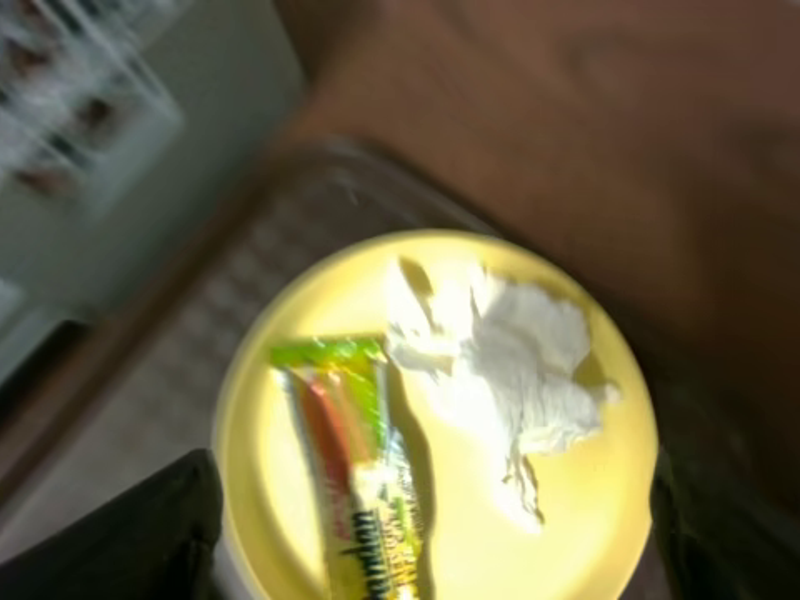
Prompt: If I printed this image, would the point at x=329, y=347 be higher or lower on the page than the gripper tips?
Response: In the image, the point at x=329, y=347 appears higher than the gripper tips.

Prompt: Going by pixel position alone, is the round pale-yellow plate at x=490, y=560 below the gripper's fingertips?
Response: Yes.

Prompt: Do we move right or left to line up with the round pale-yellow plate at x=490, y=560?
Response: Right for the round pale-yellow plate at x=490, y=560.

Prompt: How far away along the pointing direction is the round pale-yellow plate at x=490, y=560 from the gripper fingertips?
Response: 9.3 centimetres or so.

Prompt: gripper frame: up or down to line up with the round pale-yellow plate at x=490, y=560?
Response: You'd move down.

